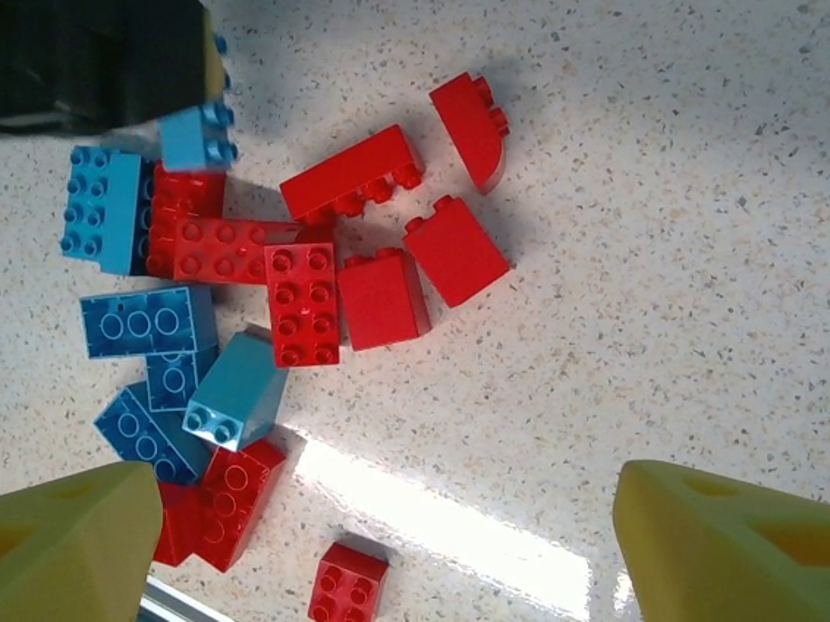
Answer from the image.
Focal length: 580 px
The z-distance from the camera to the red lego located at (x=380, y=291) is 25.9 centimeters.
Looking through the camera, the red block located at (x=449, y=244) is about 25.1 centimeters away.
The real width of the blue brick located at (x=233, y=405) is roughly 4.0 centimeters.
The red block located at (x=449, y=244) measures 3.1 centimeters across.
